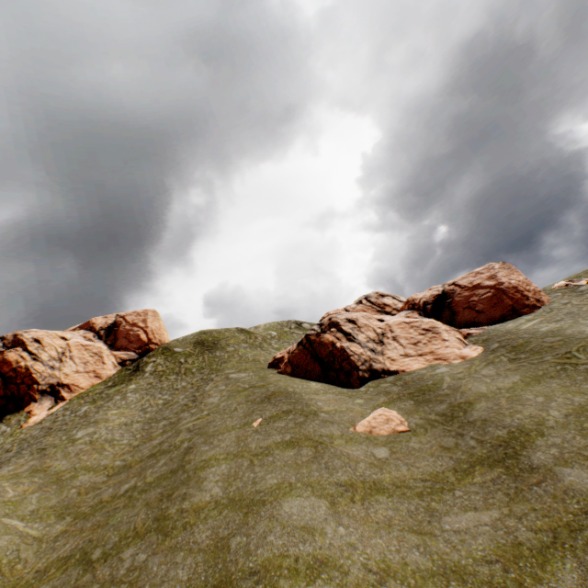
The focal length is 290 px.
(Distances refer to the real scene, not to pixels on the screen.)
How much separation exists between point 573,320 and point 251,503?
2168cm

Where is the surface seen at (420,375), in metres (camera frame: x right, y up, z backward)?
(8.49, -5.47, -19.77)

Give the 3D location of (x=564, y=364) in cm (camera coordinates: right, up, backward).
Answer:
(1337, -347, -1452)

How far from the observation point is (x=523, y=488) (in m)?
9.31

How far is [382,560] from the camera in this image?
8195mm

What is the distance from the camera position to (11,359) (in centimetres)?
3500

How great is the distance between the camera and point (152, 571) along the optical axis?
941 centimetres

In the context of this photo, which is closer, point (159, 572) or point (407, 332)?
point (159, 572)

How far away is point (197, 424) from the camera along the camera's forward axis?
20.3 metres

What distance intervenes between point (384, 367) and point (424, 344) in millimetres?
3833

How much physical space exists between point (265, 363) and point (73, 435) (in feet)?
58.4

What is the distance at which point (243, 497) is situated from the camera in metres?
11.5

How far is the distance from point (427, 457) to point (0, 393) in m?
44.4

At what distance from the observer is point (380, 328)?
27.2m

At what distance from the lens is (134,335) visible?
150 feet

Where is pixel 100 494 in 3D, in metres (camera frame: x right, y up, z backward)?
(-10.23, -10.62, -15.55)

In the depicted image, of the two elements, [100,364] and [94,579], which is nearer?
[94,579]

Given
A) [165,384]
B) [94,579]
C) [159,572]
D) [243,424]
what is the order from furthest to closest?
[165,384], [243,424], [94,579], [159,572]

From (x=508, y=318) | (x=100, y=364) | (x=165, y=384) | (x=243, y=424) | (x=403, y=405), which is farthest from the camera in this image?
(x=100, y=364)

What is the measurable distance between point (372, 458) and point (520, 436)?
5.70 metres

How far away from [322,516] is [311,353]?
1693cm

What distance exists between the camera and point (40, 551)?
40.8 feet

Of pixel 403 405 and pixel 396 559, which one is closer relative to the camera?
pixel 396 559
